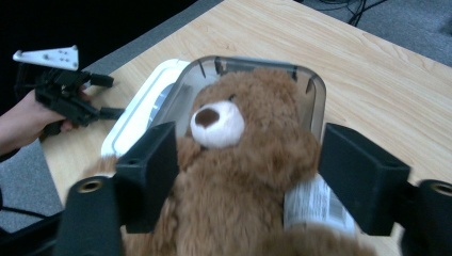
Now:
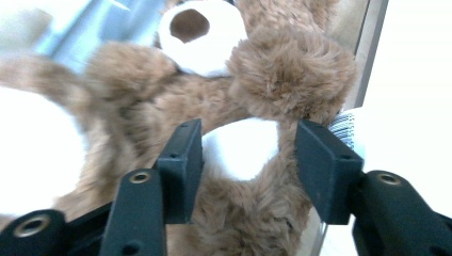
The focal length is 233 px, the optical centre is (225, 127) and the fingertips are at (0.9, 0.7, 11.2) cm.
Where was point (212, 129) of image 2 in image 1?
[223, 183]
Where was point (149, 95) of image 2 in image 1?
[184, 167]
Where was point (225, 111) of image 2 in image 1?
[233, 171]
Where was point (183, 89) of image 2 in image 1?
[205, 159]
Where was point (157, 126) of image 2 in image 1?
[188, 185]
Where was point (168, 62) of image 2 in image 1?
[195, 144]
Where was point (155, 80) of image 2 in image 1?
[188, 157]
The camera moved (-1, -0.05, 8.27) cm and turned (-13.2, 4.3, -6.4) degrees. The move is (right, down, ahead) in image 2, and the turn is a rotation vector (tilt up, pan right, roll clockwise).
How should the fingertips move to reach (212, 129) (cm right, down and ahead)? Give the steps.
Match in image 1: (223, 183)
Lens distortion: small
Without the rotation = (223, 183) rotated by (13.2, -4.3, 6.4) degrees = (203, 127)
Parallax in x = 203 − 212 = -9 px, too small to triangulate
Depth ≈ 13.2 cm
Right of the camera = (x − centre x) × depth ÷ focal length = (212 − 225) × 13.2 ÷ 233 = -0.7 cm
Down from the camera = (y − centre y) × depth ÷ focal length = (129 − 127) × 13.2 ÷ 233 = 0.1 cm
From the fingertips = (right, down, depth) − fingertips = (-0.7, 0.1, 13.2) − (0.9, 0.7, 11.2) = (-1.6, -0.6, 2.0) cm
Would the fingertips close on that exact spot? no
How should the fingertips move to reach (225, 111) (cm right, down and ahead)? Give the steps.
Match in image 1: (233, 171)
Lens distortion: small, but there's too little parallax to triangulate reliably
Depth ≈ 13.8 cm
Right of the camera = (x − centre x) × depth ÷ focal length = (225 − 225) × 13.8 ÷ 233 = 0.0 cm
Down from the camera = (y − centre y) × depth ÷ focal length = (111 − 127) × 13.8 ÷ 233 = -0.9 cm
From the fingertips = (right, down, depth) − fingertips = (0.0, -0.9, 13.8) − (0.9, 0.7, 11.2) = (-0.9, -1.6, 2.6) cm
Would the fingertips close on that exact spot? no
